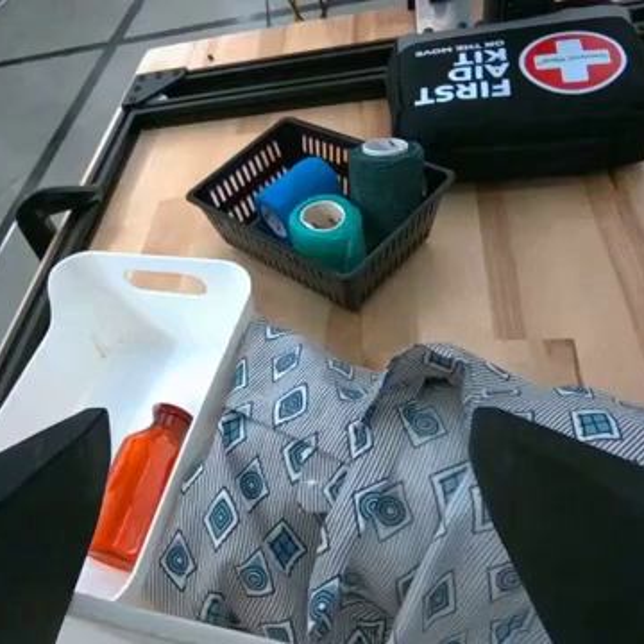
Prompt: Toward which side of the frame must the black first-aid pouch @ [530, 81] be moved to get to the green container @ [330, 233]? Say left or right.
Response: Left.

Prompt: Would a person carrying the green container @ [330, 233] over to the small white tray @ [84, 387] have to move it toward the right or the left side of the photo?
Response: Left.

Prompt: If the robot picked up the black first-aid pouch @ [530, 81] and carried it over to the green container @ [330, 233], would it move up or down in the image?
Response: Down.

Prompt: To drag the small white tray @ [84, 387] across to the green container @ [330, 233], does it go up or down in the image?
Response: Up.

